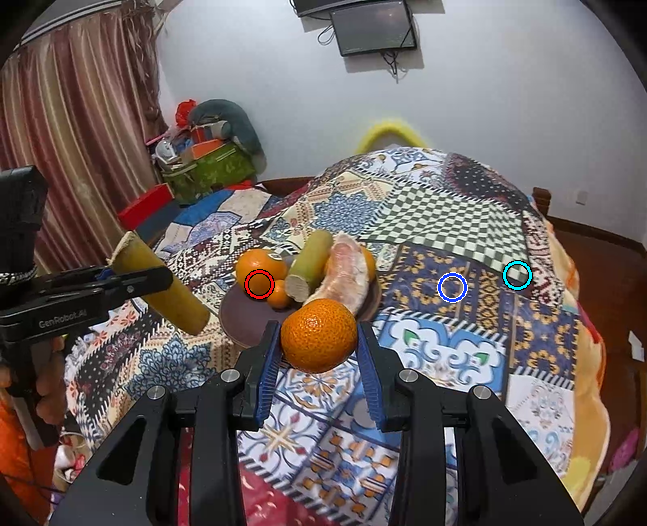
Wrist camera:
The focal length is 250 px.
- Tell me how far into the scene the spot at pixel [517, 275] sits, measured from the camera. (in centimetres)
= 25.3
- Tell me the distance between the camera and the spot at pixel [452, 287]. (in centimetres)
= 26.0
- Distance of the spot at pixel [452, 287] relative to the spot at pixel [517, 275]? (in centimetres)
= 10.8
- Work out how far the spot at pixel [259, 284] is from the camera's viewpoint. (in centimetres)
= 29.6
